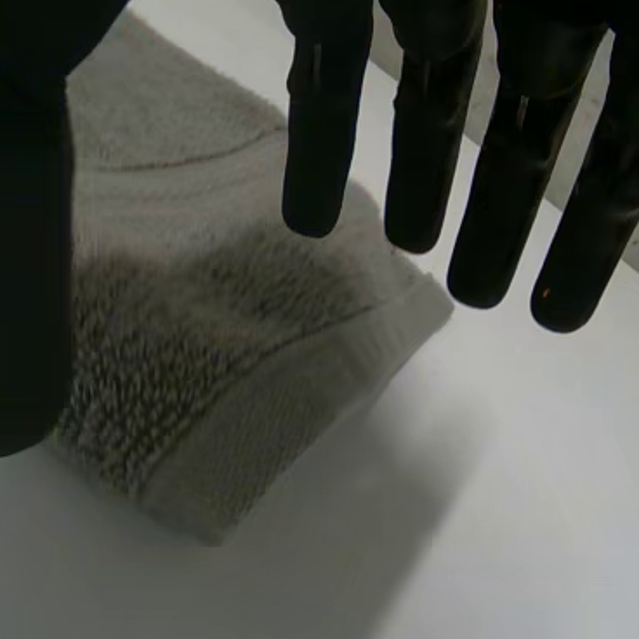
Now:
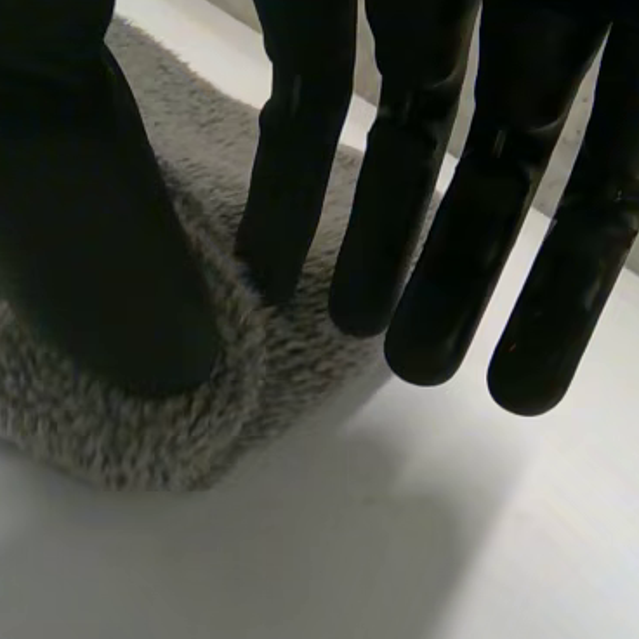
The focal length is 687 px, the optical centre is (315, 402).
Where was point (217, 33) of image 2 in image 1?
out of view
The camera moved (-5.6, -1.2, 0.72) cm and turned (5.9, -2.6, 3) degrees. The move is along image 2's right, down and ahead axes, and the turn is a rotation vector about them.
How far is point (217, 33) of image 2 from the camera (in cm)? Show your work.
In image 1: out of view, so can't triangulate
Depth ≈ 65.2 cm
